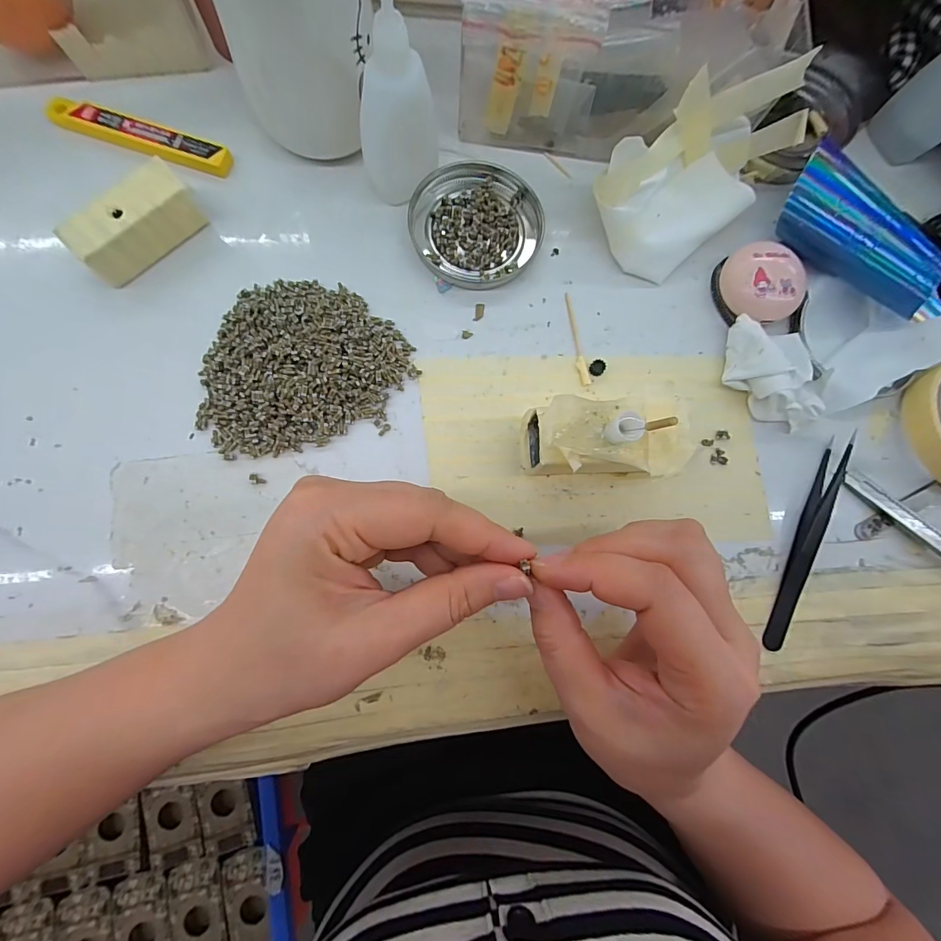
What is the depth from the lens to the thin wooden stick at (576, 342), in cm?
25.1
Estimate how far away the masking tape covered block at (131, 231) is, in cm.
22.9
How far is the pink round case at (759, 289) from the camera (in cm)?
25.4
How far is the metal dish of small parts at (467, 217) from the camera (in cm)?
25.5
